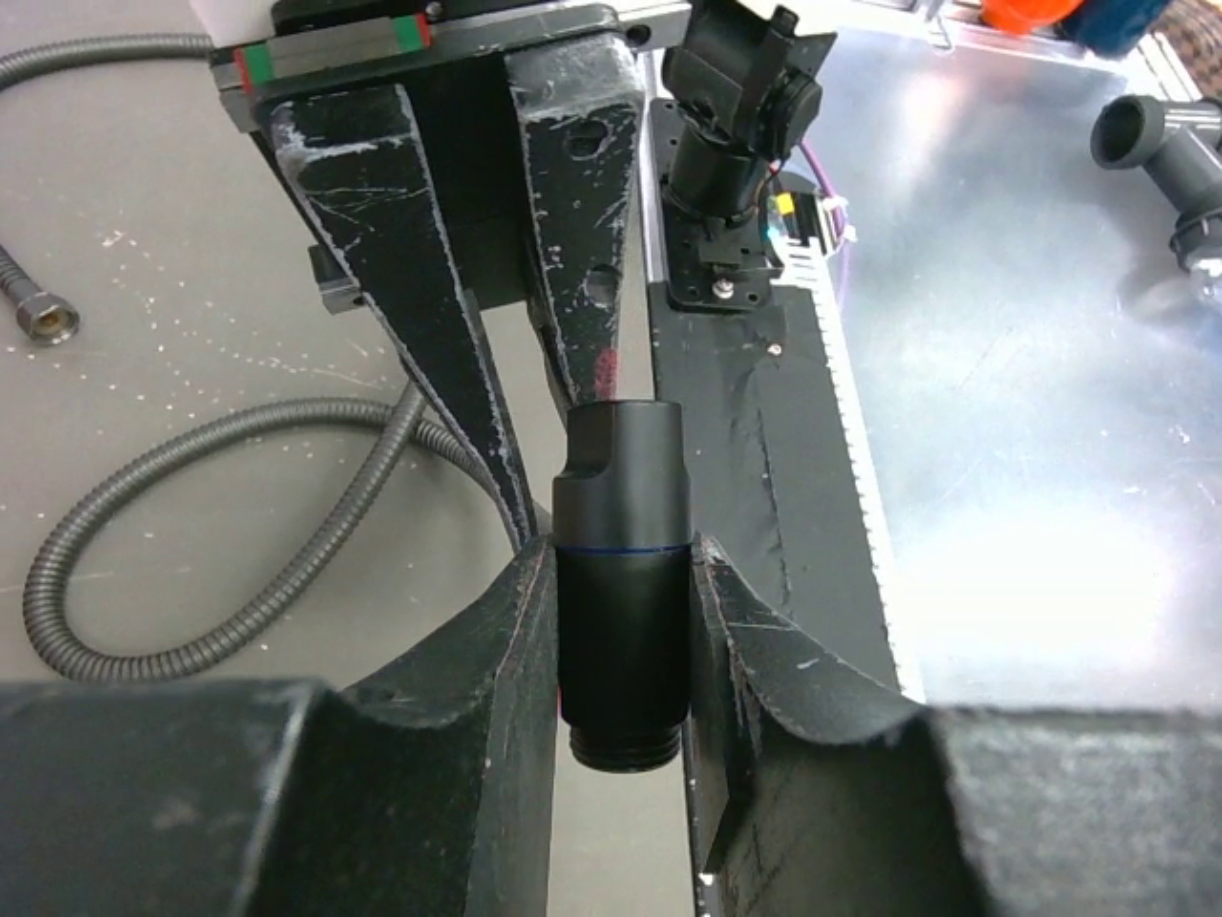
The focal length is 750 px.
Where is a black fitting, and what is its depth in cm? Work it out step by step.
Position in the image: (615, 488)
Edge pixels: (621, 400), (621, 770)
Span in the image = 770 − 400 = 370 px
Actual span ≈ 6.3 cm
Distance = focal length × actual span / span in the image = 750 × 6.3 / 370 = 12.8 cm
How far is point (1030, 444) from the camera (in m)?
0.481
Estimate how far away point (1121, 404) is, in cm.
51.7
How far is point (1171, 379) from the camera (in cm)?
54.1
